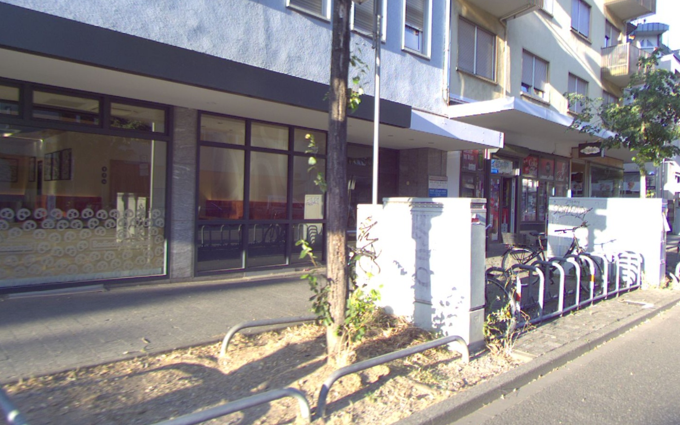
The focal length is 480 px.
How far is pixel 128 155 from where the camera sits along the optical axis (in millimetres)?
11731

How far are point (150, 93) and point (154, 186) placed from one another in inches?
69.3

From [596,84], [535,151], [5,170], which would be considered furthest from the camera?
[596,84]

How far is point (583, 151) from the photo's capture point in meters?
17.7

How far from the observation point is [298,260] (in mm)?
9629

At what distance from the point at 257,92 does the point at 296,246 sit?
12.1 ft

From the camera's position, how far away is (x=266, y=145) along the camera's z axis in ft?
29.1

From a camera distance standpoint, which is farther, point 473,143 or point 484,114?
point 484,114

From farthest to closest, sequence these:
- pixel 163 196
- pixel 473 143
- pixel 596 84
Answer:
1. pixel 596 84
2. pixel 473 143
3. pixel 163 196

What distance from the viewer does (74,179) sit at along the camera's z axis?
427 inches

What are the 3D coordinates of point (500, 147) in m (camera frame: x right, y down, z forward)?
(4.73, -1.87, 14.70)

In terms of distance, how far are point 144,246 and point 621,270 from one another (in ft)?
29.2

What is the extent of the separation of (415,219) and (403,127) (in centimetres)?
464

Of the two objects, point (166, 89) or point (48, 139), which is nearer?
point (166, 89)

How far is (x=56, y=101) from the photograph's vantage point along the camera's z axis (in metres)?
9.26

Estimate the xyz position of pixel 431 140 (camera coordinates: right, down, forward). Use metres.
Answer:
(2.19, -1.68, 11.78)

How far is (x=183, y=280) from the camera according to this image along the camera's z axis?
7677mm

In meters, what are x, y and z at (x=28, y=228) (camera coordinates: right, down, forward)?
(-4.20, 0.21, 6.21)

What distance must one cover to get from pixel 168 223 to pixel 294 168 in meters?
3.92

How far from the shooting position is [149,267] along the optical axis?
7.39 meters

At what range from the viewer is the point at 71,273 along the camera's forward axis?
6615mm

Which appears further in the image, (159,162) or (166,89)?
(159,162)

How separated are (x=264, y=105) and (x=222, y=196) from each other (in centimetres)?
603
